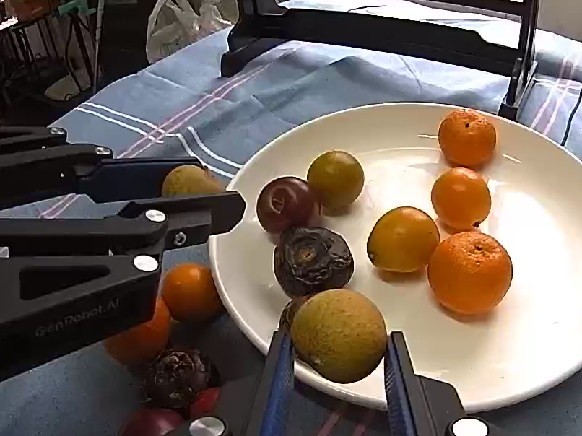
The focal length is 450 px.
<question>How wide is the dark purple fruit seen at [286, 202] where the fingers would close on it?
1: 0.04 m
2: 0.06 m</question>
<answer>1: 0.04 m</answer>
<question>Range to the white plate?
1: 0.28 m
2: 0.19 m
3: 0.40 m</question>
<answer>1: 0.28 m</answer>
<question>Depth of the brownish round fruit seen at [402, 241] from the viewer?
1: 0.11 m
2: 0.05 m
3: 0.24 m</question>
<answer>3: 0.24 m</answer>
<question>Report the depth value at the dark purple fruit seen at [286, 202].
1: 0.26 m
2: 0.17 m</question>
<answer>1: 0.26 m</answer>
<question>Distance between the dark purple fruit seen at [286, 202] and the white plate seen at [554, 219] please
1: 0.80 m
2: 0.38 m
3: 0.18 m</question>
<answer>3: 0.18 m</answer>
